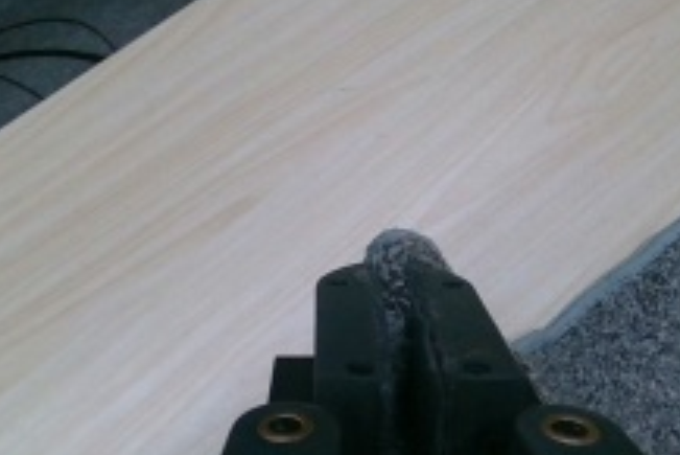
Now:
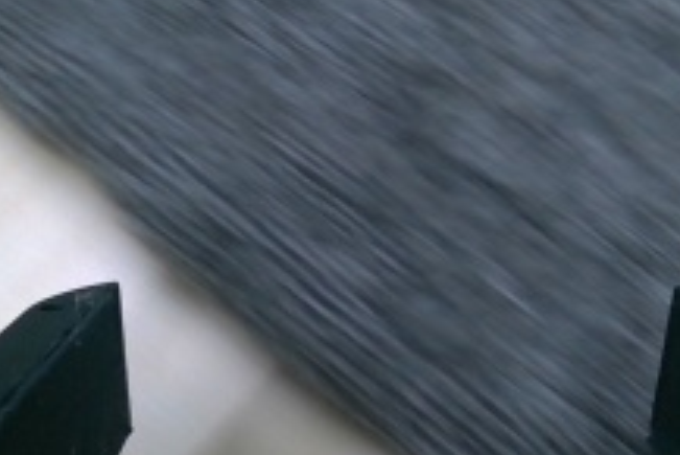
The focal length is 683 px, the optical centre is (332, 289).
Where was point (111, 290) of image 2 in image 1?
on the gripper
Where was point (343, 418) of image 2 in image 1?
out of view
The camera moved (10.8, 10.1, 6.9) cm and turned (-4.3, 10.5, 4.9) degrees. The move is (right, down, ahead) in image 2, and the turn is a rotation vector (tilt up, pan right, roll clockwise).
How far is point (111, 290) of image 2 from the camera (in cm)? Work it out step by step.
In image 1: it moves with the camera, so can't triangulate
Estimated depth ~ 9.2 cm
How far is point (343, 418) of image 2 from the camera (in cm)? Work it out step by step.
In image 1: out of view, so can't triangulate
Estimated depth ~ 12.5 cm
